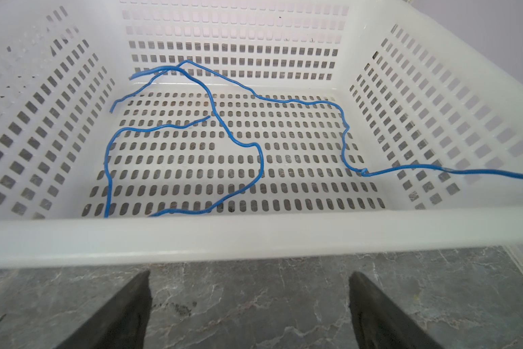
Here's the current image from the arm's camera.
Determine the displacement, expressed in the gripper frame, that brings the fingertips to the white basket @ (26, 74). Tell me briefly. 155 millimeters to the left, 62 millimeters up and 107 millimeters forward.
